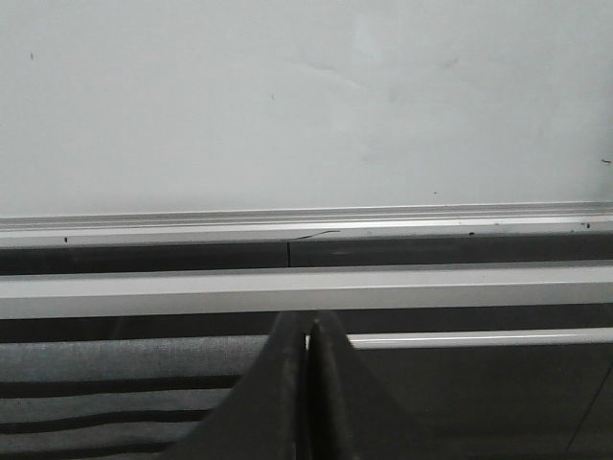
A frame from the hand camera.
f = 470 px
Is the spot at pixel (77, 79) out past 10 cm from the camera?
yep

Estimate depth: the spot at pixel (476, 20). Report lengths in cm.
approximately 20.1 cm

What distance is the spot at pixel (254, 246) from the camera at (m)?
approximately 0.272 m

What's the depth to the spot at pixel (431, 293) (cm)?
approximately 28.7 cm

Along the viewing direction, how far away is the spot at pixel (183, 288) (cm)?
approximately 28.8 cm

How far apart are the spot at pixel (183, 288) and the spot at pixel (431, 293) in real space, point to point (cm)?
approximately 15.1 cm

